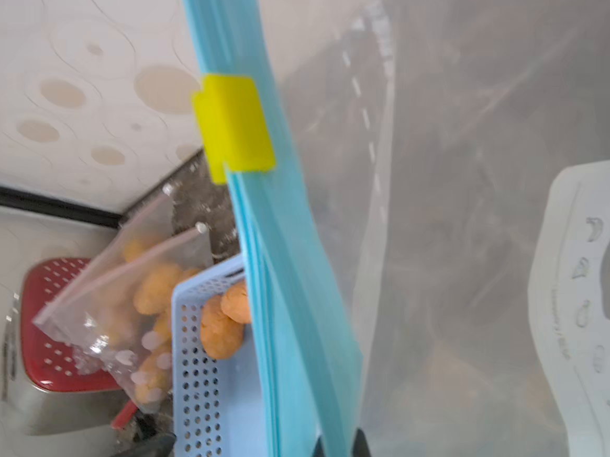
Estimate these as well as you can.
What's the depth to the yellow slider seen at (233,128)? 72 mm from the camera.
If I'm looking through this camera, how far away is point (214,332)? Maybe 503 mm.
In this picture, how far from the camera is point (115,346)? About 505 mm from the camera.
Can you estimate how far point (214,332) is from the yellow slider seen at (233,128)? Just about 471 mm.
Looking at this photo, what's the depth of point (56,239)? It's about 861 mm away.
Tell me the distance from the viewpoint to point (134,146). Its depth is about 731 mm.
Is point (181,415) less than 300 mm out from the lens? No
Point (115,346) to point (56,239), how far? Around 483 mm, point to point.
